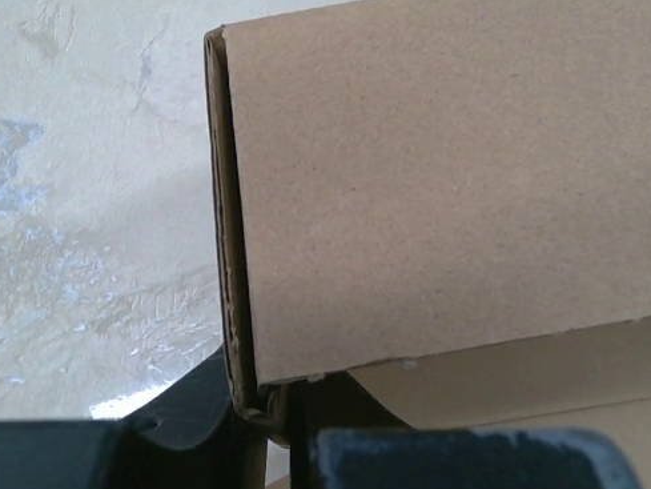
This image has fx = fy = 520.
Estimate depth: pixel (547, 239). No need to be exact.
0.08 m from the camera.
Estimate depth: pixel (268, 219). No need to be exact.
0.08 m from the camera.
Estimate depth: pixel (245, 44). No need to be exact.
0.09 m from the camera.
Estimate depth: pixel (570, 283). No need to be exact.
0.08 m from the camera.
